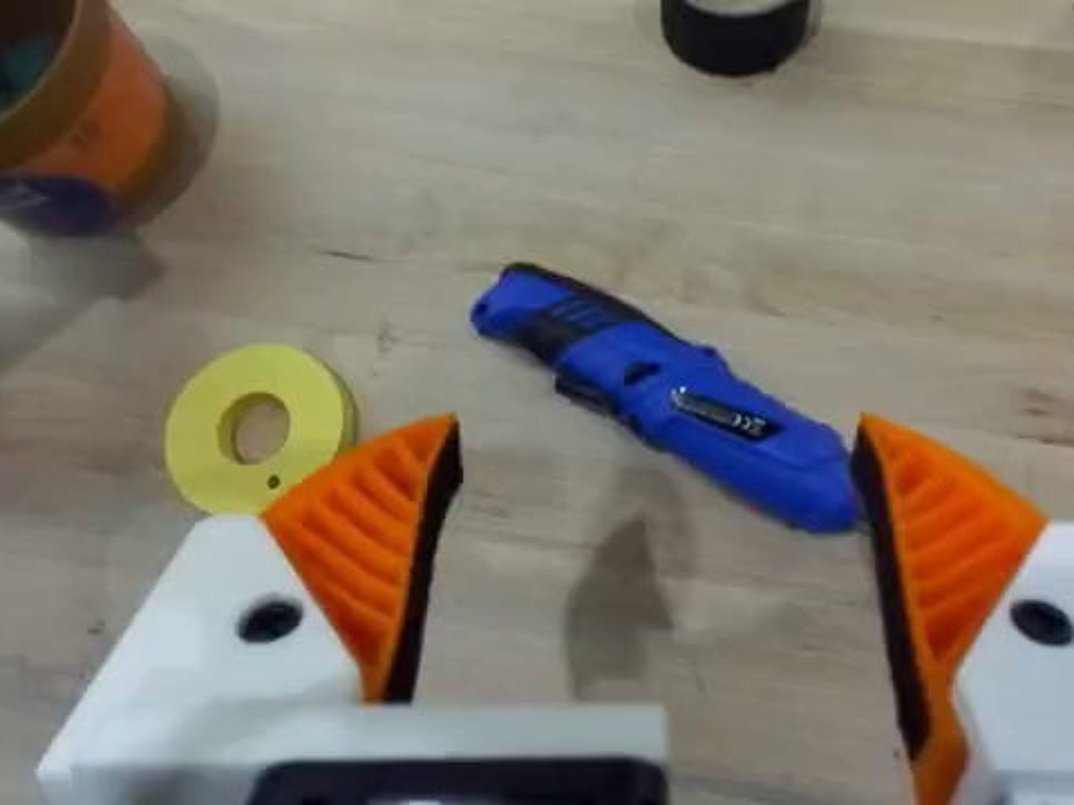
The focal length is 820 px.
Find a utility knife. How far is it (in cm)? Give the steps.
Location: (658, 399)
Edge pixels: (648, 443), (705, 347)
Size in the image = √((705 − 648)² + (443 − 347)²) = 112 px
Actual size ≈ 5.2 cm
Distance from the camera = focal length × actual size / size in the image = 820 × 5.2 / 112 = 38.1 cm
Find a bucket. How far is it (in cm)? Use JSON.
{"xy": [43, 112], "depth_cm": 37.4}
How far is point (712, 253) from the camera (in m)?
0.431
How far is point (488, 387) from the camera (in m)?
0.416
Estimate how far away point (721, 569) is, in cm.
38.3
